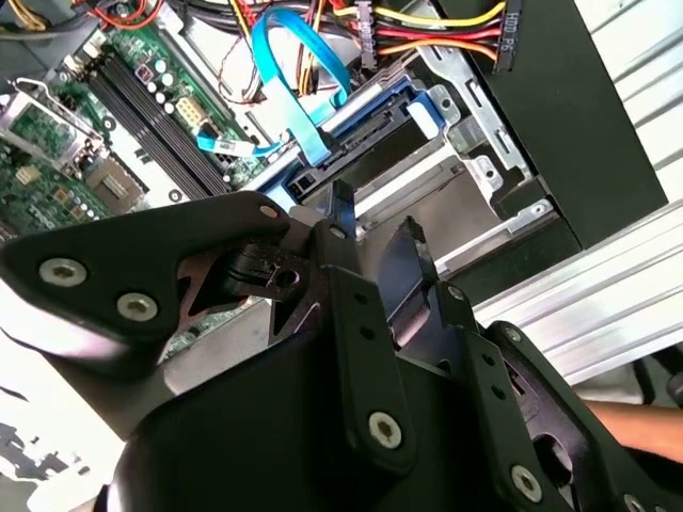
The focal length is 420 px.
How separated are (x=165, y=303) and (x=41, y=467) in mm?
352

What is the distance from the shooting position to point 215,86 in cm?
31.9

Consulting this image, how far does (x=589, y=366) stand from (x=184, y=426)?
0.455 metres

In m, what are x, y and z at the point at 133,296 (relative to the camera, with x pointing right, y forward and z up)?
(-0.034, 0.069, -0.007)

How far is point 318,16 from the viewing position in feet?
0.757

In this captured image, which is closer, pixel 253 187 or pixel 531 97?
pixel 531 97

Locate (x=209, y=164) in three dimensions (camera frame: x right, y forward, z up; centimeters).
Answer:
(-10.4, 33.6, 7.1)

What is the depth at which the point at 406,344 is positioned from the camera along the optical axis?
0.124 meters

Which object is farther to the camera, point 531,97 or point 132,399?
point 531,97

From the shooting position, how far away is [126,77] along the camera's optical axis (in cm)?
30.8

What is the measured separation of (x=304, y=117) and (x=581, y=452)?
4.95 inches

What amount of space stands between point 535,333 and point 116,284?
41.0 cm

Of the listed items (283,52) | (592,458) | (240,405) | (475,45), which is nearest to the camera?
(240,405)

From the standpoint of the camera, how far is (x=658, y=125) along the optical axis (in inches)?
12.23

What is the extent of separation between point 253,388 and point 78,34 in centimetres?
34.8

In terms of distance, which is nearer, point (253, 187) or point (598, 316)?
point (253, 187)

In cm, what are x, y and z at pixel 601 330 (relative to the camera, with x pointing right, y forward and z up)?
(24.7, 39.5, -7.2)

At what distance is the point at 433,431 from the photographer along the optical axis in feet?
0.256

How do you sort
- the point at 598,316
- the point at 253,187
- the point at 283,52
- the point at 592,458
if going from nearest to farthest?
the point at 592,458 < the point at 253,187 < the point at 283,52 < the point at 598,316

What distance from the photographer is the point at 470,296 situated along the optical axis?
192 millimetres

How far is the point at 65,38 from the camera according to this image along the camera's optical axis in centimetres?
31.0

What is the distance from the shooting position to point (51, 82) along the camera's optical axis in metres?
0.321

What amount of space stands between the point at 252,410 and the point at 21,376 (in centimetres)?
3.7
